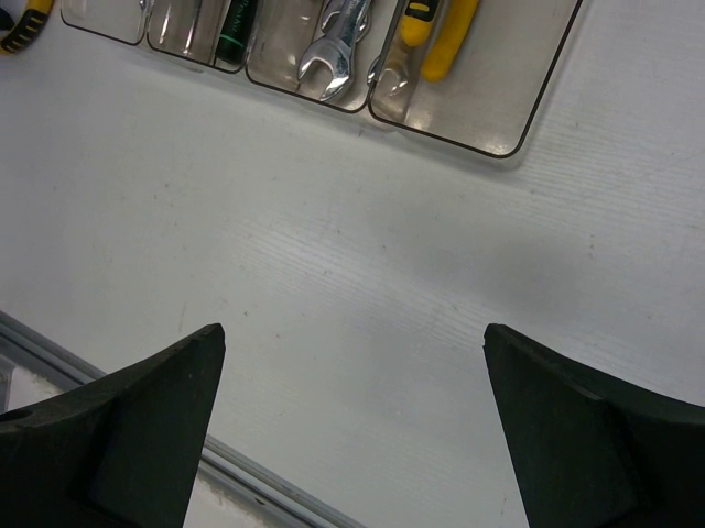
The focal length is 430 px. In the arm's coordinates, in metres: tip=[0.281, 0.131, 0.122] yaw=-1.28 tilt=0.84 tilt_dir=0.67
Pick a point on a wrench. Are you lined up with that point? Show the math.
Wrench: pixel (334, 50)
Spot straight below the gripper: (435, 287)
Offset right in the picture: about -0.065 m
Offset up in the picture: about 0.154 m
Picture right, in the arm's axes = (cos(yaw), sin(yaw)) = (cos(-1.28), sin(-1.28)) = (0.287, -0.958)
Picture up, in the arm's axes = (-sin(yaw), cos(yaw)) = (0.958, 0.287)
Move = offset right * picture right + offset up * picture up = -0.065 * (0.287, -0.958) + 0.154 * (0.958, 0.287) = (0.129, 0.106) m
Goal = tip + move = (0.281, 0.131) + (0.129, 0.106) = (0.410, 0.237) m
Length of the move = sqrt(0.129^2 + 0.106^2) = 0.167 m
Lined up (within 0.02 m)? 0.167 >= 0.02, so no
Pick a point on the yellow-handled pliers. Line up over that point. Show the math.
Yellow-handled pliers: pixel (23, 33)
Spot straight below the gripper: (435, 287)
Offset right in the picture: about -0.356 m
Offset up in the picture: about 0.210 m
Picture right, in the arm's axes = (cos(yaw), sin(yaw)) = (cos(-1.28), sin(-1.28)) = (0.287, -0.958)
Picture up, in the arm's axes = (-sin(yaw), cos(yaw)) = (0.958, 0.287)
Move = offset right * picture right + offset up * picture up = -0.356 * (0.287, -0.958) + 0.210 * (0.958, 0.287) = (0.099, 0.401) m
Goal = tip + move = (0.281, 0.131) + (0.099, 0.401) = (0.380, 0.532) m
Length of the move = sqrt(0.099^2 + 0.401^2) = 0.413 m
Already lined up (within 0.02 m)? 0.413 >= 0.02, so no
